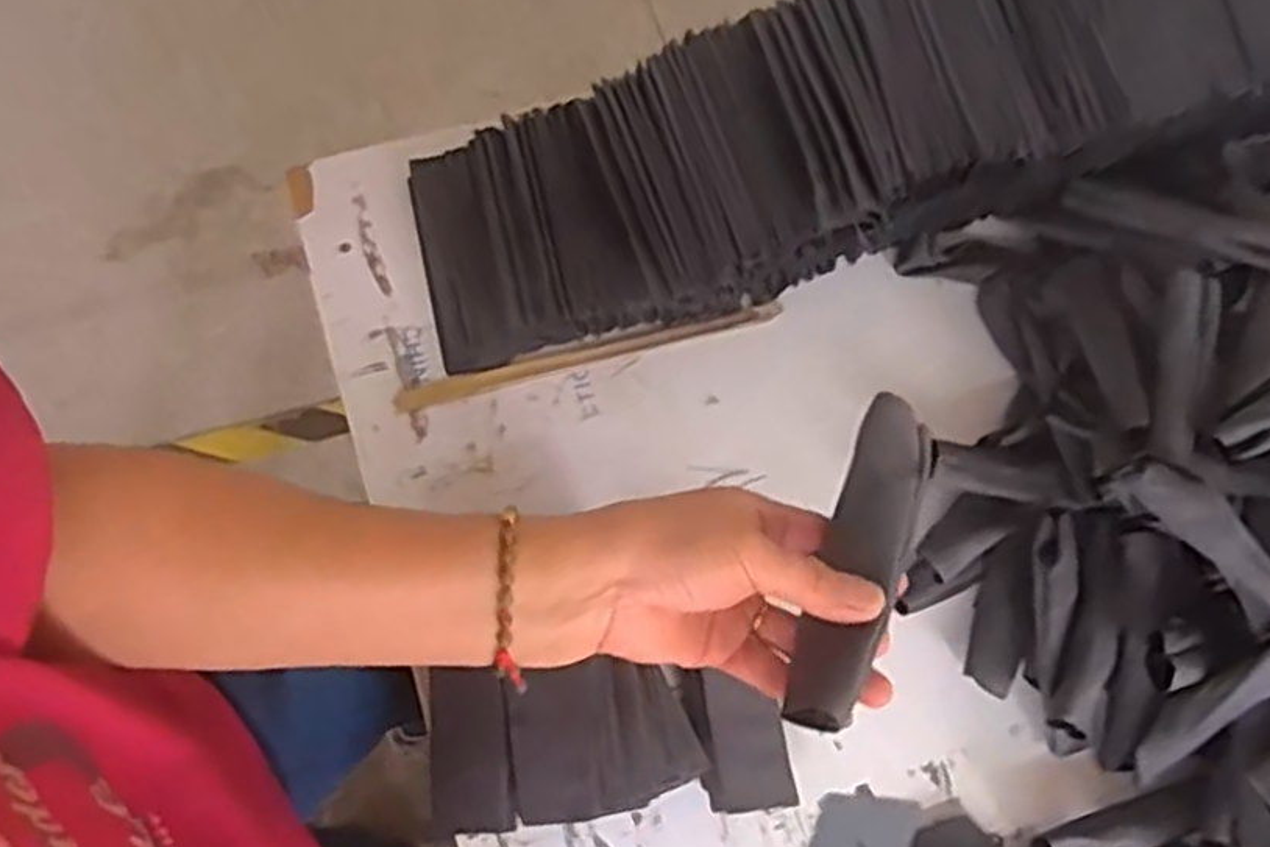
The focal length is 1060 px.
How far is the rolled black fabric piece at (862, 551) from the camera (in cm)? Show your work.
Endpoints: (909, 404), (815, 732)
Real span ≈ 14.4 cm
Span in the image = √((909 - 815)² + (732 - 404)²) = 341 px
Distance from the camera = focal length × real span / span in the image = 1060 × 14.4 / 341 = 44.8 cm
